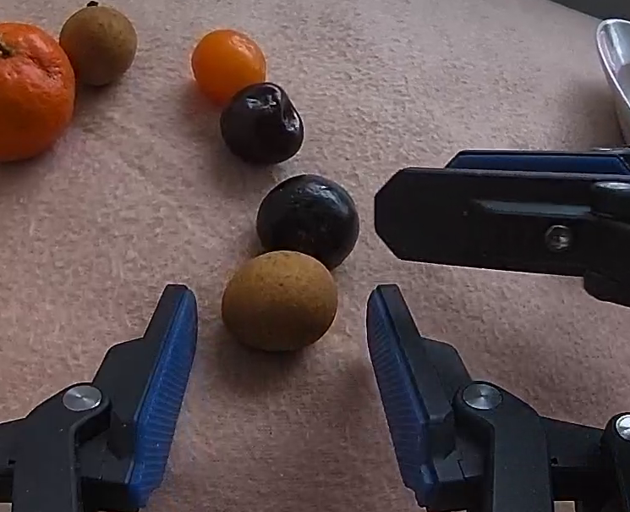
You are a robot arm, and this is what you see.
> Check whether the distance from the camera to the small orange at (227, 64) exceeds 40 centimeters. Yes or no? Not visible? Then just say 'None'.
no
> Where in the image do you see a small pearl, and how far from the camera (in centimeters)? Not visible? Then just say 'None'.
None
